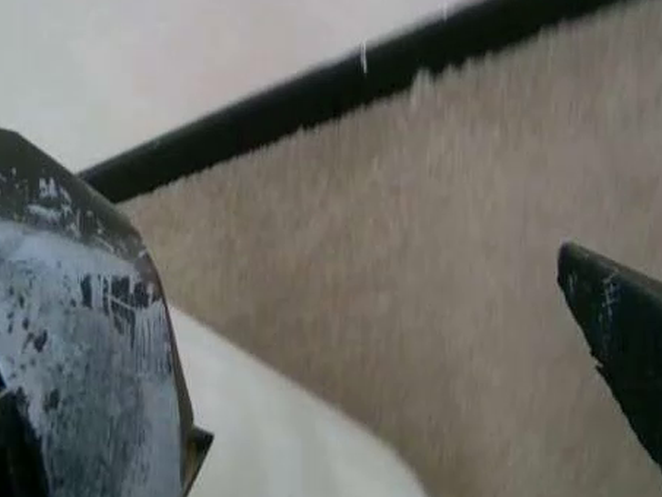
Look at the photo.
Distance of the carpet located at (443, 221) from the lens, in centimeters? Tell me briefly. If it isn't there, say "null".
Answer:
About 42.2 centimetres from the camera.
